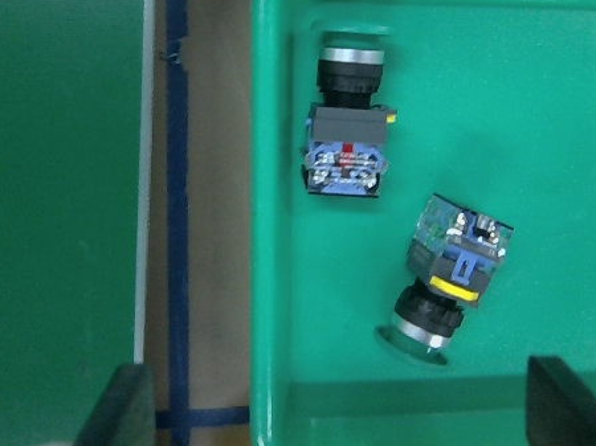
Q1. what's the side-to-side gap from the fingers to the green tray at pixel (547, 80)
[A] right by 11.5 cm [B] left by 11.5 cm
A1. A

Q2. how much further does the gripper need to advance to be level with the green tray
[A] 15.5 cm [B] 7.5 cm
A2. A

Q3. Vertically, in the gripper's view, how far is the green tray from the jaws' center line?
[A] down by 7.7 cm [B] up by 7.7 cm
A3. B

